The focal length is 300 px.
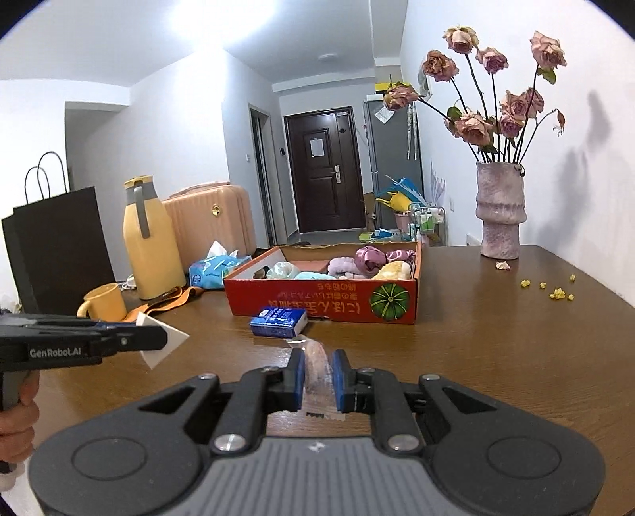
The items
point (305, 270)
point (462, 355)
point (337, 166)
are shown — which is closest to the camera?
point (462, 355)

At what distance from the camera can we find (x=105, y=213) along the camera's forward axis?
3.194 meters

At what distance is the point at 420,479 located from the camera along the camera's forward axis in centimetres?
4.4

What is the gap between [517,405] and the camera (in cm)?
23.0

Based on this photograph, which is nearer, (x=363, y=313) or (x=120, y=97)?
(x=363, y=313)

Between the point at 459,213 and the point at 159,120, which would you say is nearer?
the point at 459,213

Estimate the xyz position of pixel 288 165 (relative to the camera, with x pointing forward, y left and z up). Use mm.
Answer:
(4703, 516, 2059)

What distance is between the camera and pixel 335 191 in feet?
15.621

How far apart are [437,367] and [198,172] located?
10.335 feet

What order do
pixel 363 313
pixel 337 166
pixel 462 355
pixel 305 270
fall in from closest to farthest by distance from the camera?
pixel 462 355, pixel 363 313, pixel 305 270, pixel 337 166

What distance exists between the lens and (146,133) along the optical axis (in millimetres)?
2722

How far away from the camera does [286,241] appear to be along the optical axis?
4.443m

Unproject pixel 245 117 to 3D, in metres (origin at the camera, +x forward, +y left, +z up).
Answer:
(3.095, 0.897, 2.063)

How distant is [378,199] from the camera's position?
9.528 feet

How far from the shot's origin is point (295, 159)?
15.358ft

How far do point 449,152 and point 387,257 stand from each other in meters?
1.591

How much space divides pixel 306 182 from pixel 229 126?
218.9 centimetres

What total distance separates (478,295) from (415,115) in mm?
2911

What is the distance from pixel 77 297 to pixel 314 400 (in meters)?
0.677

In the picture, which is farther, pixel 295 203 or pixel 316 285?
pixel 295 203

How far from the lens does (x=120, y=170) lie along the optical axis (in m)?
2.936

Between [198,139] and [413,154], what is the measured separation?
229.3cm

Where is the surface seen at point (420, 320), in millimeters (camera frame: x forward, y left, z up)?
(426, -154, -50)
